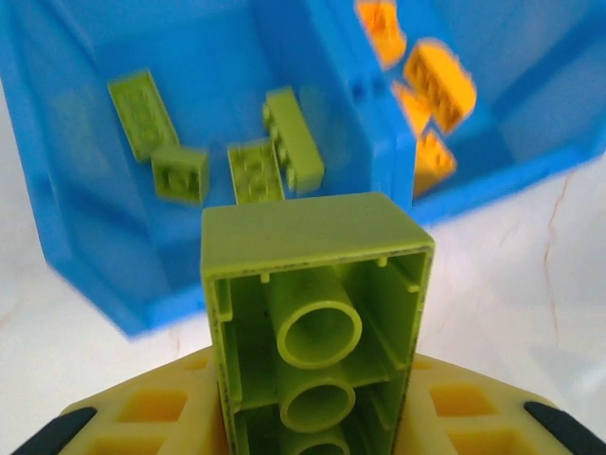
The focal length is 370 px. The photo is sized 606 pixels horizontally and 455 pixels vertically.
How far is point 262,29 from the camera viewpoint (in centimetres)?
27.8

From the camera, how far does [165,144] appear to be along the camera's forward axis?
0.260 meters

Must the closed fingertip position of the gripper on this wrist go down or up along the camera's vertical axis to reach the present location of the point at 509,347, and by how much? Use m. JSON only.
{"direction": "down", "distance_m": 0.050}

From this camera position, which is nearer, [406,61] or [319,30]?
[319,30]

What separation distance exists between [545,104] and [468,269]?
0.123m

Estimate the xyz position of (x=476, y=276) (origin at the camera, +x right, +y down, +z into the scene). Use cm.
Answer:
(12.6, 3.6, 27.0)

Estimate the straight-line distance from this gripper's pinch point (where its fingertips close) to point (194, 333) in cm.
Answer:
17.5

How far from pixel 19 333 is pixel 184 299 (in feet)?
0.431

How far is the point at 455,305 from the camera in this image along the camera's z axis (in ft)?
0.868

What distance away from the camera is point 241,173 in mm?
249

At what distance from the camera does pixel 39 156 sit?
0.155 meters

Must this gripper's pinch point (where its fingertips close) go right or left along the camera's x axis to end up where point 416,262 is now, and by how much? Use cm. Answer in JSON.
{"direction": "right", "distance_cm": 1.7}

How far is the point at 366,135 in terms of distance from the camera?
0.169 metres

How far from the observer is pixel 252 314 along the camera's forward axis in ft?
0.244

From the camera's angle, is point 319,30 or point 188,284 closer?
point 319,30

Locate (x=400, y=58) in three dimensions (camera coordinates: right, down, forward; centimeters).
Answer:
(7.8, -13.6, 29.9)

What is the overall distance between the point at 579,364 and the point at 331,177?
22.1cm

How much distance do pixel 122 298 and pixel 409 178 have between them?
0.151 m

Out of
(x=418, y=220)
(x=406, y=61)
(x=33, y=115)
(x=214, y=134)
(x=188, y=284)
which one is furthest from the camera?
(x=406, y=61)

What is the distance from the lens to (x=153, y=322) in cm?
19.6

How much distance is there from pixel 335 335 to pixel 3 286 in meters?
0.272

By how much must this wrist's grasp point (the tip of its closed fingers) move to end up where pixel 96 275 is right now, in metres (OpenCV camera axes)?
(-0.091, -0.014, 0.066)

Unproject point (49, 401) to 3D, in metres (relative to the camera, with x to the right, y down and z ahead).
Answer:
(-0.160, 0.110, 0.233)

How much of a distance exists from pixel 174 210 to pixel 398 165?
160mm

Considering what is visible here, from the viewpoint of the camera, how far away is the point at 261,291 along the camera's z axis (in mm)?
73

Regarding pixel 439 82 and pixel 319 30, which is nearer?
pixel 319 30

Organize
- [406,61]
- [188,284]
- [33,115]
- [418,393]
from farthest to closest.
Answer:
[406,61] → [188,284] → [33,115] → [418,393]
